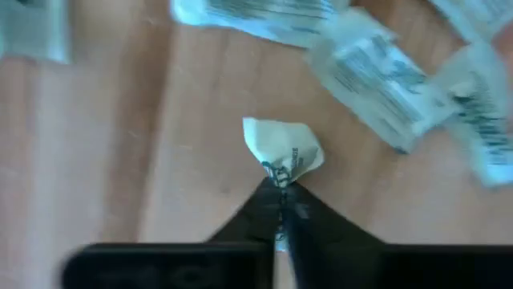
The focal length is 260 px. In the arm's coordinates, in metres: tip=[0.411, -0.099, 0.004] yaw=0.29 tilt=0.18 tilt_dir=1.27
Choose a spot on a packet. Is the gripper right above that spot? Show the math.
Packet: at (282, 21)
Where the gripper would land: (281, 191)
Gap right in the picture ~ -0.003 m
Gap up in the picture ~ 0.064 m
Picture right, in the arm's axes = (cos(yaw), sin(yaw)) = (cos(0.29), sin(0.29)) = (0.958, 0.286)
Picture up, in the arm's axes = (-sin(yaw), cos(yaw)) = (-0.286, 0.958)
Move = gap right * picture right + gap up * picture up = -0.003 * (0.958, 0.286) + 0.064 * (-0.286, 0.958) = (-0.021, 0.060) m
Goal = tip + move = (0.411, -0.099) + (-0.021, 0.060) = (0.390, -0.039) m
Length of the move = sqrt((-0.021)**2 + 0.060**2) = 0.064 m
Lined up (within 0.02 m)? 0.064 >= 0.02, so no
